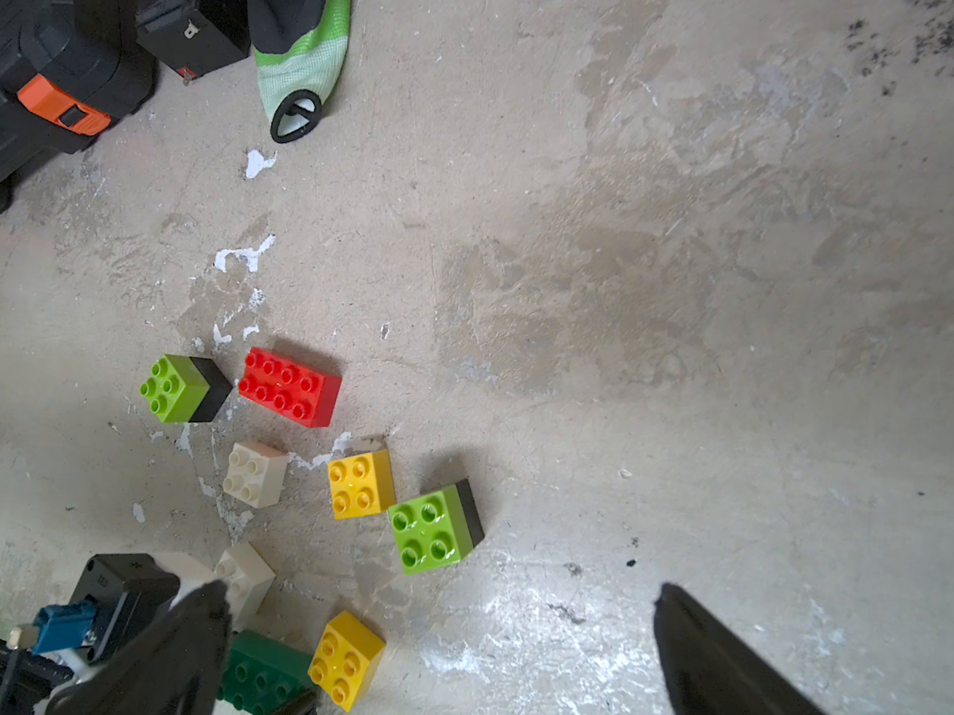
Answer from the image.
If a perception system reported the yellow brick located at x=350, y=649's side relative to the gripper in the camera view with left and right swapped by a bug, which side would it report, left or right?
Right
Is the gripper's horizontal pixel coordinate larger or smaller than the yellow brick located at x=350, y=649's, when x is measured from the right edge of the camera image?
Smaller
